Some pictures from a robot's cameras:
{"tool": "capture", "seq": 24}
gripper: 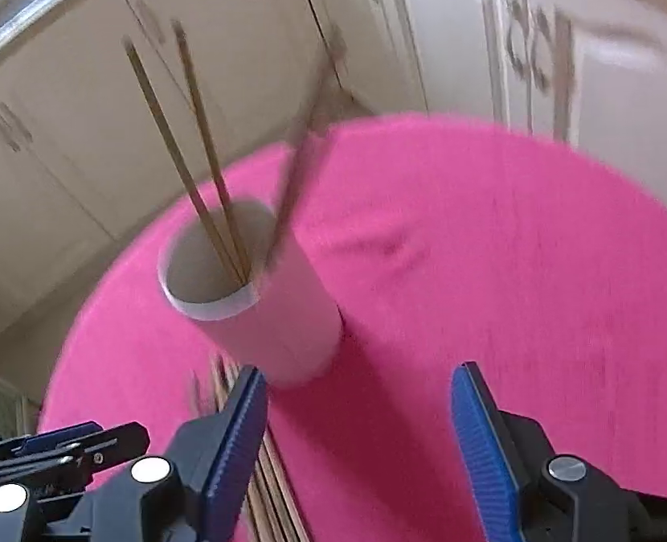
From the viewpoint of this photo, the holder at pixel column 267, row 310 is 10.2 inches away.
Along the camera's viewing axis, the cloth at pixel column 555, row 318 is 11.8 inches out.
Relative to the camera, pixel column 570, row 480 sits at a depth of 2.9 inches.
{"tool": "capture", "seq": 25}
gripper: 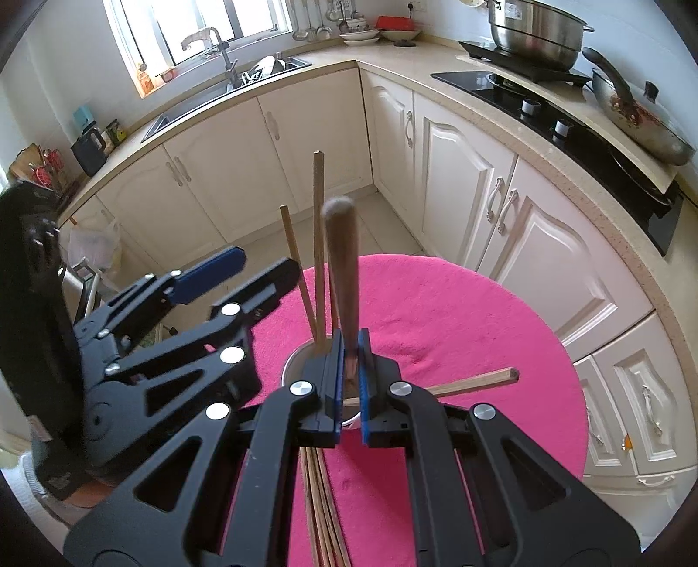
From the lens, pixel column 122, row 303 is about 4.6 inches away.
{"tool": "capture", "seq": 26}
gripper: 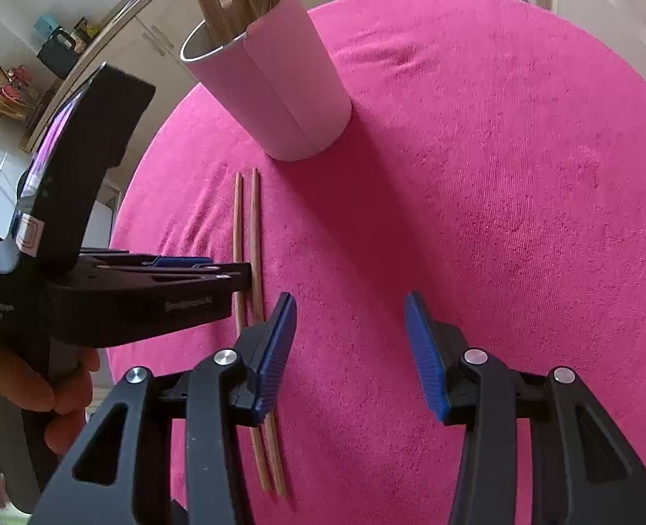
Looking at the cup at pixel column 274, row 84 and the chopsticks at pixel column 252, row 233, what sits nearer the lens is the cup.
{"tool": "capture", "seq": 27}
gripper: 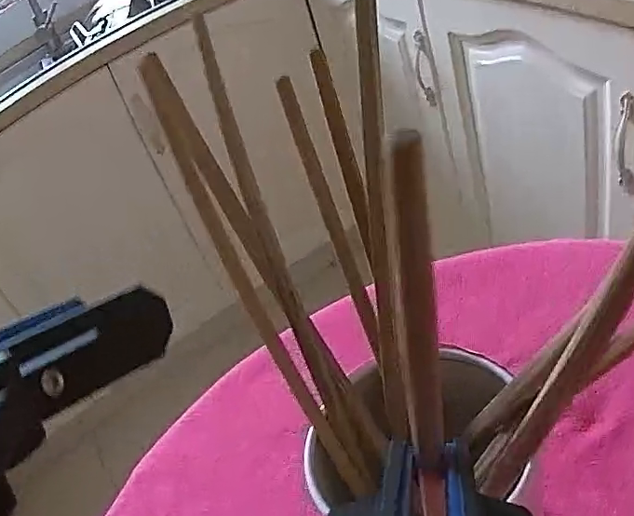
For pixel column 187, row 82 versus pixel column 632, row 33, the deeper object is pixel column 187, row 82.
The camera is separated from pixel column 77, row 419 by 51.6 inches.
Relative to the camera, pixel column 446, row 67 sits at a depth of 33.9 inches.
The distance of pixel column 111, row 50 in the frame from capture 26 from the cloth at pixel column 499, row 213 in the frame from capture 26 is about 51.7 inches.
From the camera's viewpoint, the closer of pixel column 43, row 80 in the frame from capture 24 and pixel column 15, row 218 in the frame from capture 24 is pixel column 43, row 80 in the frame from capture 24.
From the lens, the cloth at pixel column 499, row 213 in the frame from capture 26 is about 5.9 inches away.
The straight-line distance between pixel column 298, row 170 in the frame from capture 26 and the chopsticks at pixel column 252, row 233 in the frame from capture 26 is 2.2 inches.
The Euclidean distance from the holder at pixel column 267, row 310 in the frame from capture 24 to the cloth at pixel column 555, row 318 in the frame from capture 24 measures 7.2 inches.
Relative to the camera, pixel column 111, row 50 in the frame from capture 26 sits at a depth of 29.2 inches.
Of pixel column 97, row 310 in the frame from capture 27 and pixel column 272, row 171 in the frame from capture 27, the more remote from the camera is pixel column 272, row 171 in the frame from capture 27.
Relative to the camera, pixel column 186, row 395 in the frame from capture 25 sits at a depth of 2.5 inches.
